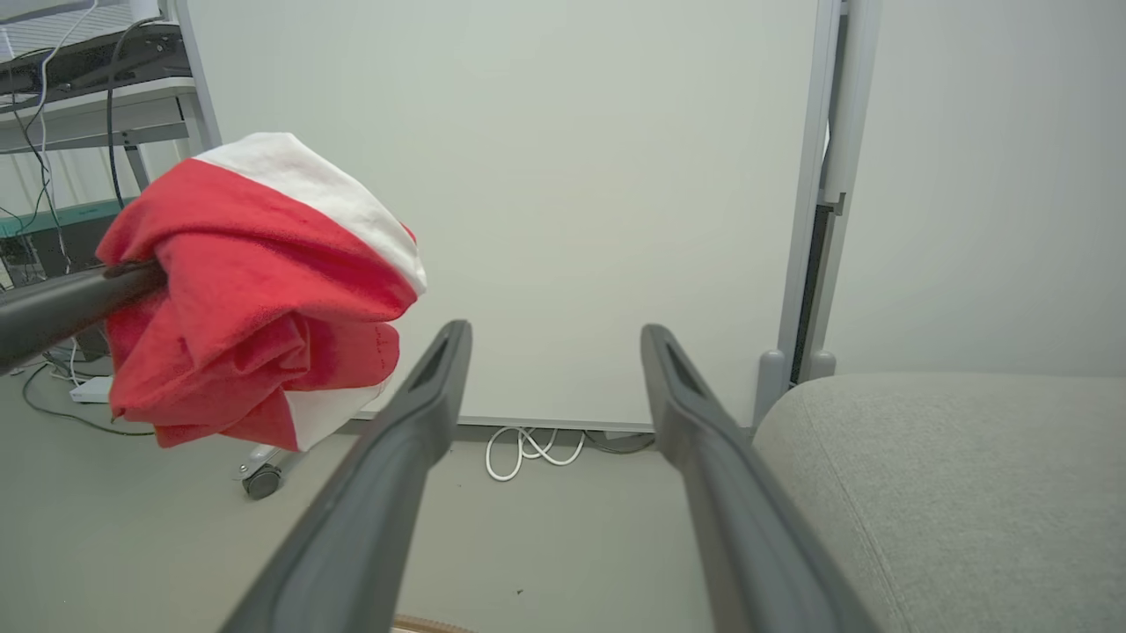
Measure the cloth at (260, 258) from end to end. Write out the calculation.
Physical size ≈ 13.0 cm
Edges: (249, 136), (277, 446)
Size in the image = √((277 - 249)² + (446 - 136)²) = 311 px
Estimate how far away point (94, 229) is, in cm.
137.9
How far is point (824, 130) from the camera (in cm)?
59.7
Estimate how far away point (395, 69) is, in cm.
65.8
